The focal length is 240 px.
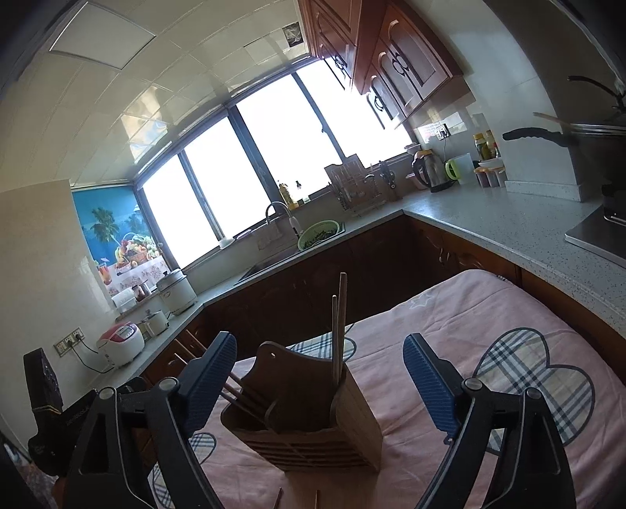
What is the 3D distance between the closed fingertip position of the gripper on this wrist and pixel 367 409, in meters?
0.158

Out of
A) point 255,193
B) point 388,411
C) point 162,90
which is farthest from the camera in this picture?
point 255,193

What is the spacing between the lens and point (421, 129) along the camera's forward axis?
1447 mm

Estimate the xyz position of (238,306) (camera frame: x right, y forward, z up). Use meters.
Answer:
(-0.487, 1.424, -0.238)

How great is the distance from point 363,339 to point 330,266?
853 millimetres

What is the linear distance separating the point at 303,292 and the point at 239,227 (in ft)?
3.187

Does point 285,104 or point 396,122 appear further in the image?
point 285,104

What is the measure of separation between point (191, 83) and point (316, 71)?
1.012 meters

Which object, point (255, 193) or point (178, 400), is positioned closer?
point (178, 400)

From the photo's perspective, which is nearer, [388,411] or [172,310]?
[388,411]

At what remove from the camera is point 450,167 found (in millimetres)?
945

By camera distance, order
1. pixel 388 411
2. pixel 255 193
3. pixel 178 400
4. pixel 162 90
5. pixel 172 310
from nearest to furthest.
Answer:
pixel 178 400 < pixel 388 411 < pixel 162 90 < pixel 172 310 < pixel 255 193

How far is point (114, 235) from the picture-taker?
1.477 meters

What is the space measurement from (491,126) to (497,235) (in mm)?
436

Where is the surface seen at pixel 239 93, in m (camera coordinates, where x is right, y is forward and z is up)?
(-0.664, 1.565, 1.481)

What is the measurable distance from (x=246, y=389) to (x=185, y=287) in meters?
1.563

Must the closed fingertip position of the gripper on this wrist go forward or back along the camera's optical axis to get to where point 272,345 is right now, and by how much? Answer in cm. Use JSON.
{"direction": "forward", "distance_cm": 9.7}

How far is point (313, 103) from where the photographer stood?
62.82 inches

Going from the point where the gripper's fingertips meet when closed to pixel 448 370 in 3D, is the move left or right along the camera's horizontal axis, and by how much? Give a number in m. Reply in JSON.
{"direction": "right", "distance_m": 0.050}

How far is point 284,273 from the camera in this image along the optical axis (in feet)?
4.357

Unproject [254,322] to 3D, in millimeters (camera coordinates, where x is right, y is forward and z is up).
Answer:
(-396, 1442, -340)

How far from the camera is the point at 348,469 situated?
19.6 centimetres

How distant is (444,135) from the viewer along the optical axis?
1186 mm

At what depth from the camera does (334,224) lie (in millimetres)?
1529

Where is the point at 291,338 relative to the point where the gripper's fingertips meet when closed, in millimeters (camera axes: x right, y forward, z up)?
(-161, 1308, -396)

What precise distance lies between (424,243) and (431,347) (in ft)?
2.606

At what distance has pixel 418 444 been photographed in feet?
0.653
